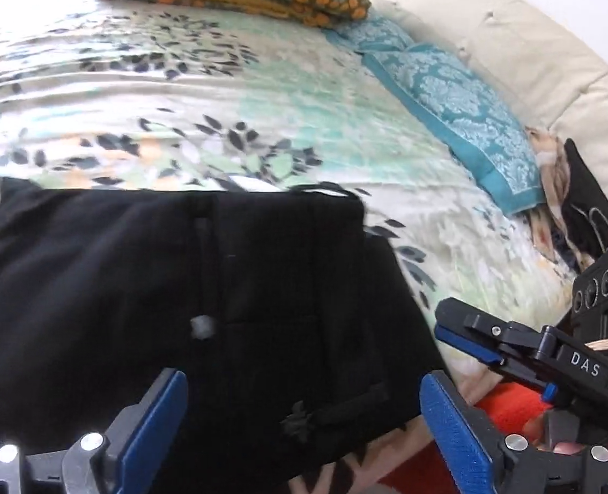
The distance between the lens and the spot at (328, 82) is 0.677 m.
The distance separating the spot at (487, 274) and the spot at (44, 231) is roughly 0.502 m.
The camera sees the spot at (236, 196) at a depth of 0.212 m.
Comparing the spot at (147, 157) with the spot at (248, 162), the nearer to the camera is the spot at (147, 157).
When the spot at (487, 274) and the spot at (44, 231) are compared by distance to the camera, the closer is the spot at (44, 231).
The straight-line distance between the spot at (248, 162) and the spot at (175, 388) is 0.312 m.
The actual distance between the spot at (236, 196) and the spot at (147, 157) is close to 0.168 m.
